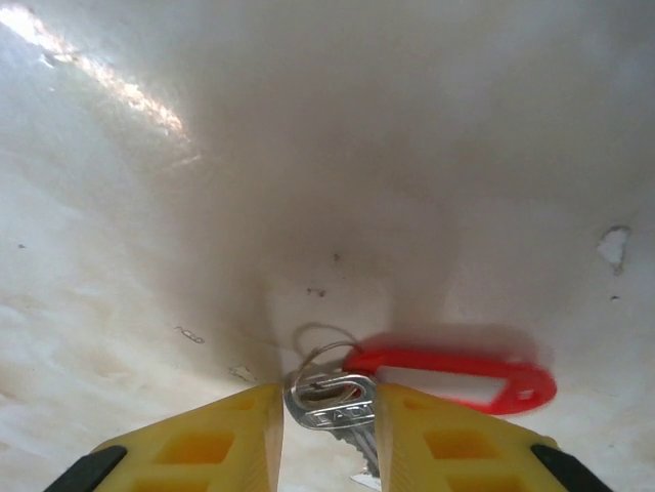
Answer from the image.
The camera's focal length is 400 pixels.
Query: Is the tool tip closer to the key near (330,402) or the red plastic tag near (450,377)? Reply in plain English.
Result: When the key near (330,402) and the red plastic tag near (450,377) are compared by distance to the fingertips, the closer is the key.
